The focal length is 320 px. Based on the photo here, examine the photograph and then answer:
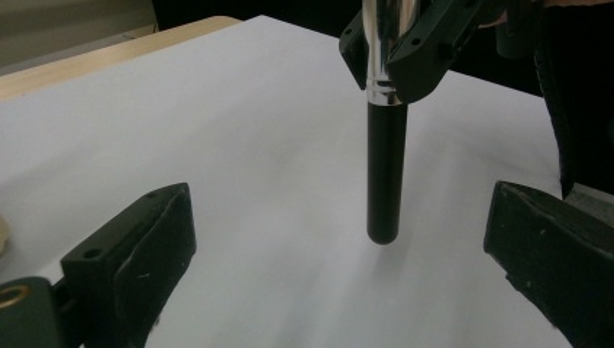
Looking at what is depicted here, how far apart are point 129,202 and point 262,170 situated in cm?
10.3

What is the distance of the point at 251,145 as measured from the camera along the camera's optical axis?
0.959ft

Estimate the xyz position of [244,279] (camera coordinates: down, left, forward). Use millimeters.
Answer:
(65, 39, 194)

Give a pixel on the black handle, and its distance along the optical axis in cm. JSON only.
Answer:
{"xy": [384, 174], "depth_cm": 14.0}

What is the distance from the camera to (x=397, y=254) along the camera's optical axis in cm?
22.2

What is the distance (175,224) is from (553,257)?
8.8 cm

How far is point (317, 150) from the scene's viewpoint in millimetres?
299

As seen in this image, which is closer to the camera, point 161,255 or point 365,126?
point 161,255

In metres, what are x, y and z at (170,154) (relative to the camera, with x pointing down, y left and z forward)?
(-0.017, 0.119, 0.272)

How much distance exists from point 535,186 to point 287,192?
0.236 meters

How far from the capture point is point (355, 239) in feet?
0.744

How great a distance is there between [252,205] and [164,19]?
127.3 cm

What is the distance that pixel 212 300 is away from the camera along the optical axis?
0.182 meters

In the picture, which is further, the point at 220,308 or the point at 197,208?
the point at 197,208

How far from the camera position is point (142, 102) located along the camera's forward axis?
0.326 m

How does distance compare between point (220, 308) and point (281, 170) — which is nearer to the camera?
point (220, 308)

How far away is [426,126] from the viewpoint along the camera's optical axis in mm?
353

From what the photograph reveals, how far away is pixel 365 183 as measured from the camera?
272mm
